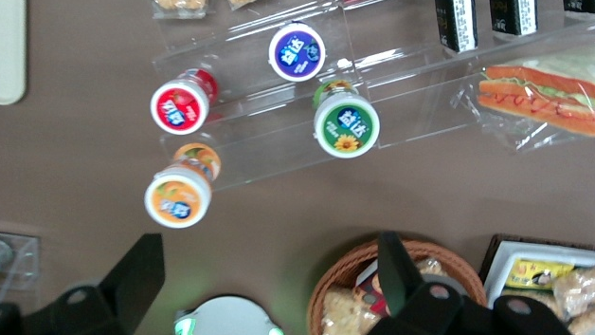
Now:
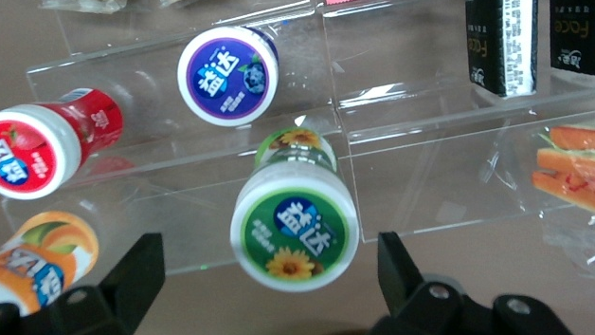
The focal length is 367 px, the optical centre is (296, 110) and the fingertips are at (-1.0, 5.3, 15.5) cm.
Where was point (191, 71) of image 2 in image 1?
[277, 51]
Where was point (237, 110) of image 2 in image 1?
[303, 71]
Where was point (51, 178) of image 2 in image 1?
[197, 120]
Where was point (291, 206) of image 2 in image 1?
[345, 112]
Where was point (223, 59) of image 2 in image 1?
[294, 43]
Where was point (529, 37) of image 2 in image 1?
[470, 15]
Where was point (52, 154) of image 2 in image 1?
[198, 106]
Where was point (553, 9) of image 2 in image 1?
out of view
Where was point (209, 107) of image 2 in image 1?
[288, 71]
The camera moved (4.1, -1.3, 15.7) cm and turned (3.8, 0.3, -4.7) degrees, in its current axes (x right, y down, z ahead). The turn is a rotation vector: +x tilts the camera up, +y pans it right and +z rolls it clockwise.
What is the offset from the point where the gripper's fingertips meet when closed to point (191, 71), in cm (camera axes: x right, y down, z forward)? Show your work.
In image 1: (277, 51)
Lens distortion: small
Corrected for the turn = (277, 51) rotated by (-3.8, -0.3, 4.7) degrees = (279, 74)
Parallax in x = 279 - 191 = 88 px
Pixels from centre = 279 - 296 = -17 px
Depth = (focal length · move right - pixels from centre · move ahead) / parallax = (367 · 4.1 - (-17) · 15.7) / 88 = (1504.7 - (-266.9)) / 88 = 1771.6 / 88 = 20.1 cm
Right of the camera = (x - centre x) · depth / focal length = (191 - 296) · 20.1 / 367 = -5.8 cm
Down from the camera = (y - centre y) · depth / focal length = (71 - 110) · 20.1 / 367 = -2.1 cm
From the fingertips = (right, down, depth) - fingertips = (-5.8, -2.1, 20.1) - (-1.0, 5.3, 15.5) = (-4.8, -7.4, 4.6) cm
Between the fingers? no
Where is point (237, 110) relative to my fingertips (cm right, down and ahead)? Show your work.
In image 1: (303, 71)
Lens distortion: small
Corrected for the turn = (303, 71) rotated by (-3.8, -0.3, 4.7) degrees = (303, 96)
Parallax in x = 303 - 237 = 66 px
Pixels from centre = 303 - 296 = 7 px
Depth = (focal length · move right - pixels from centre · move ahead) / parallax = (367 · 4.1 - 7 · 15.7) / 66 = (1504.7 - 109.9) / 66 = 1394.8 / 66 = 21.1 cm
Right of the camera = (x - centre x) · depth / focal length = (237 - 296) · 21.1 / 367 = -3.4 cm
Down from the camera = (y - centre y) · depth / focal length = (110 - 110) · 21.1 / 367 = 0.0 cm
From the fingertips = (right, down, depth) - fingertips = (-3.4, 0.0, 21.1) - (-1.0, 5.3, 15.5) = (-2.4, -5.3, 5.6) cm
Between the fingers? no
